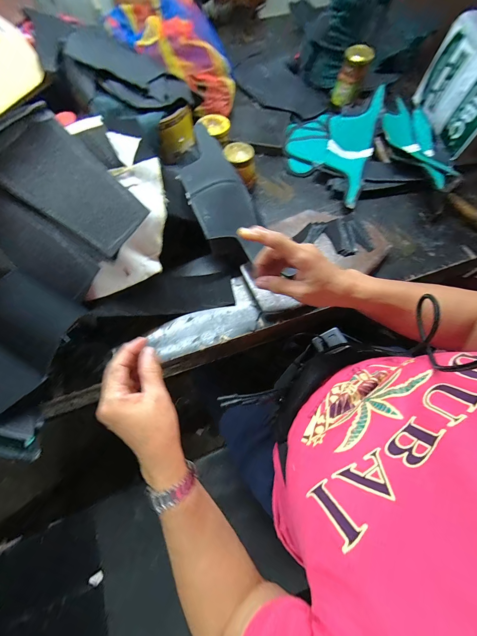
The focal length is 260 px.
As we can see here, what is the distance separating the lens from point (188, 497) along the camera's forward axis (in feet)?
0.890

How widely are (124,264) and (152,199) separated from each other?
102 mm

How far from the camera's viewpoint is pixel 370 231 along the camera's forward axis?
1.543ft

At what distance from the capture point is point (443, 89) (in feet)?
1.728

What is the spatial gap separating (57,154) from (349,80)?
0.638m

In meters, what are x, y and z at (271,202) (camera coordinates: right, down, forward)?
(0.068, -0.239, 0.531)

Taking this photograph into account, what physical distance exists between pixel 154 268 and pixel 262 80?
2.170 feet

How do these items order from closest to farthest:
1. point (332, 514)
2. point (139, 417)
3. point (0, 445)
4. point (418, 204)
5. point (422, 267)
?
point (332, 514), point (139, 417), point (0, 445), point (422, 267), point (418, 204)

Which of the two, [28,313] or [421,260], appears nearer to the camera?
[28,313]

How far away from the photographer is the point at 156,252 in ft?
1.294

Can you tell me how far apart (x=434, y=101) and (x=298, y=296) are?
611mm

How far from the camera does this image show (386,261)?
0.461 meters

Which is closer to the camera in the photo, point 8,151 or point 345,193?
point 8,151

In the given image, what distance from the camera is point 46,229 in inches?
13.03

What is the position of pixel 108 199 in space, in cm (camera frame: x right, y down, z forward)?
(-16.9, -15.5, 33.3)

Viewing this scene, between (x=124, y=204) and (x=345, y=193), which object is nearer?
(x=124, y=204)

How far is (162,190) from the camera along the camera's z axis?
367mm

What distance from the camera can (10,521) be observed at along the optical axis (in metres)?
0.678

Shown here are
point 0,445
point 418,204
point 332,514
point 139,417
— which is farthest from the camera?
point 418,204

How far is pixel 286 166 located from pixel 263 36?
0.570m

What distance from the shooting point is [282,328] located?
474 millimetres

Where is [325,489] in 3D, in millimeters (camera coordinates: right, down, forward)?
(73, 145, 216)

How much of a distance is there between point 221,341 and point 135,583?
1.645 feet
